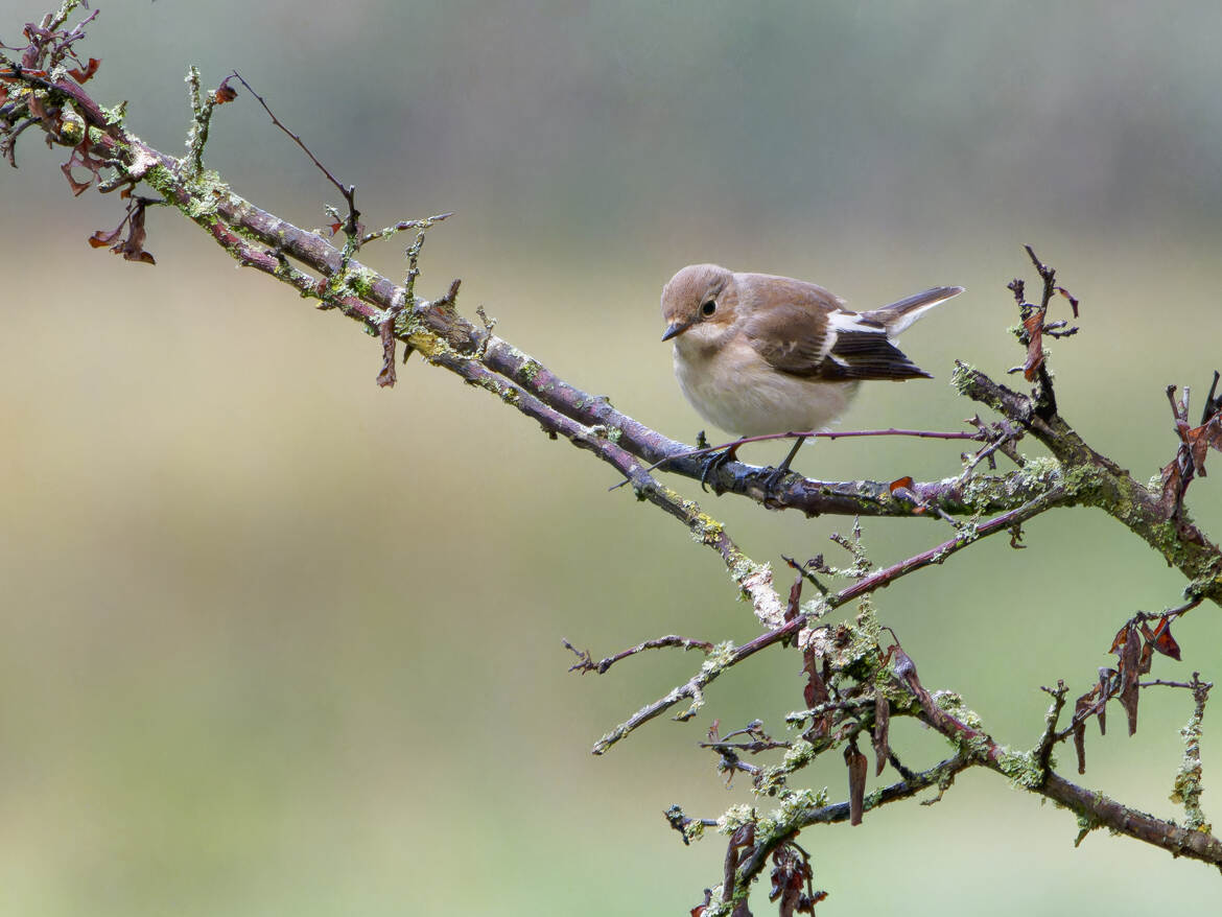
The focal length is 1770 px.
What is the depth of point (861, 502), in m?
0.386
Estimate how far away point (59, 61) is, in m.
0.406
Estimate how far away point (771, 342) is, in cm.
61.2
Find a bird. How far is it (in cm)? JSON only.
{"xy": [778, 350], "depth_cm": 61.1}
